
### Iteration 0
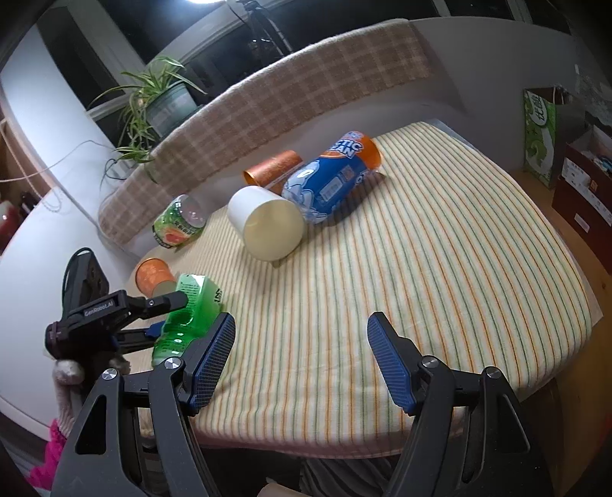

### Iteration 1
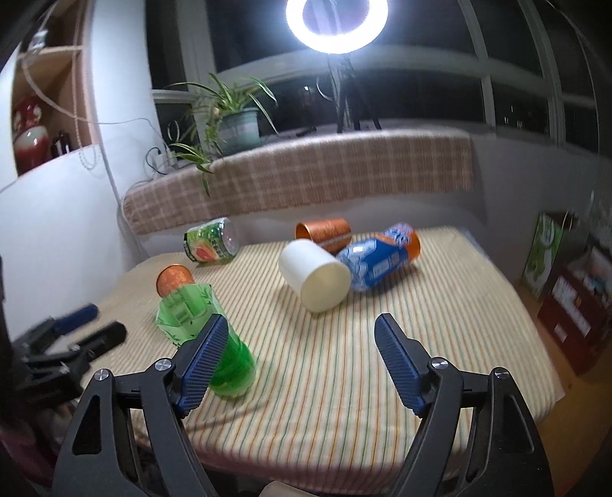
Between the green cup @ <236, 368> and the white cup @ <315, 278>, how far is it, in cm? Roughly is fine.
Approximately 14 centimeters
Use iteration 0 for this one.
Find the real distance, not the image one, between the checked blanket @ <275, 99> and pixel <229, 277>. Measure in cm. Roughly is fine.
Approximately 31 centimeters
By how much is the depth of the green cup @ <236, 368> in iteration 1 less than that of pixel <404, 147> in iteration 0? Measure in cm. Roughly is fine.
10 centimeters
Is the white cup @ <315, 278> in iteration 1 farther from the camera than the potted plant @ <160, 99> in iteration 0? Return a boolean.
False
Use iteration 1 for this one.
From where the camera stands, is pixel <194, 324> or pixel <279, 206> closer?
Pixel <194, 324>
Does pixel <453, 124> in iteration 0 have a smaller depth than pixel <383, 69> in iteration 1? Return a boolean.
True
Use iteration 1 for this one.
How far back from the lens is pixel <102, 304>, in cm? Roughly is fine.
Approximately 41 centimeters
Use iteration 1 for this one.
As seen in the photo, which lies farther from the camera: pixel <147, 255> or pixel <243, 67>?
Pixel <243, 67>
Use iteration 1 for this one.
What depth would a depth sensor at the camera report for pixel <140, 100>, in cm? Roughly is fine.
Approximately 57 centimeters
